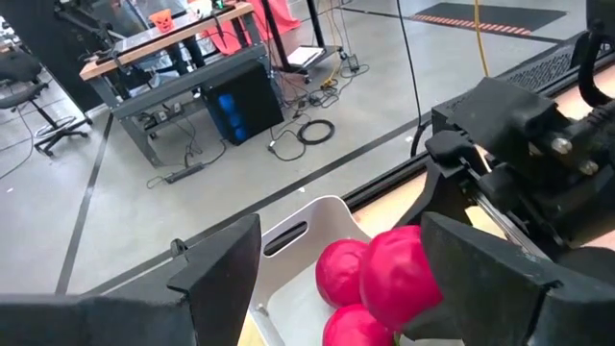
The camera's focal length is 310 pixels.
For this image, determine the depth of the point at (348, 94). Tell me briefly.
The point at (348, 94) appears at a camera distance of 253.2 centimetres.

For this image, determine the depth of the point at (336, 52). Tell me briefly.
The point at (336, 52) appears at a camera distance of 315.9 centimetres.

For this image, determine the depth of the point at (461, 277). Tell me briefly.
The point at (461, 277) appears at a camera distance of 8.2 centimetres.

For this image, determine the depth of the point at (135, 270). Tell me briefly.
The point at (135, 270) appears at a camera distance of 166.6 centimetres.

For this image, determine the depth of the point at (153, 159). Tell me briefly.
The point at (153, 159) appears at a camera distance of 249.7 centimetres.

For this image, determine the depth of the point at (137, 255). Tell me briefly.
The point at (137, 255) appears at a camera distance of 174.9 centimetres.

